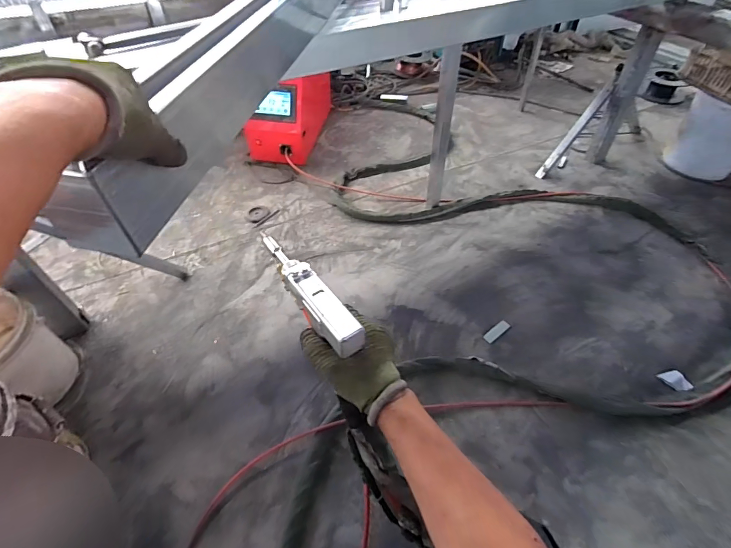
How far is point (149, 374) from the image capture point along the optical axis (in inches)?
44.64

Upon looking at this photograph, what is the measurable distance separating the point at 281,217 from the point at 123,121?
1.26 m

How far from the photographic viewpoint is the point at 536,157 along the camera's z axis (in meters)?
1.91

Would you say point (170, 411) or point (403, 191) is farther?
point (403, 191)

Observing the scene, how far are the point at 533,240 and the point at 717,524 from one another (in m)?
0.91

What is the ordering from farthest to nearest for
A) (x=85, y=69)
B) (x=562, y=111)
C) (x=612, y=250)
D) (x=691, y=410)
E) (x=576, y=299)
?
1. (x=562, y=111)
2. (x=612, y=250)
3. (x=576, y=299)
4. (x=691, y=410)
5. (x=85, y=69)

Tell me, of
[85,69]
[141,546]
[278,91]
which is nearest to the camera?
[85,69]

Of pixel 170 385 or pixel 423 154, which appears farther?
pixel 423 154

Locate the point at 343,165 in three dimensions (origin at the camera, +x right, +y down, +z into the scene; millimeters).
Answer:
(-101, -503, 1750)

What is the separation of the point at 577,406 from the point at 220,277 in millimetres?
1180

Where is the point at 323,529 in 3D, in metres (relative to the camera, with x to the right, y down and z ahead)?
(-0.092, 0.568, 0.878)

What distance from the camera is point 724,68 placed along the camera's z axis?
1.32m

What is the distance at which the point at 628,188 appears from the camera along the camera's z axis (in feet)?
5.44

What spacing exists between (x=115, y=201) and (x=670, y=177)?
2140mm

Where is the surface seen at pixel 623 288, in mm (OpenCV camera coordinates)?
(882, 47, 1287)

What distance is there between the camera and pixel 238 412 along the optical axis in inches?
41.19

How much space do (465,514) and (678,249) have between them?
1513mm

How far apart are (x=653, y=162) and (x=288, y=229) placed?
1.76 metres

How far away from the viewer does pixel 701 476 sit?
896 mm

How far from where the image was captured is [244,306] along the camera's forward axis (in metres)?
1.27

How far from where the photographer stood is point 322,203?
1.60 m

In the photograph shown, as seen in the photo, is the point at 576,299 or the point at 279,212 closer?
the point at 576,299

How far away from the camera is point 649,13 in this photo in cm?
132.5
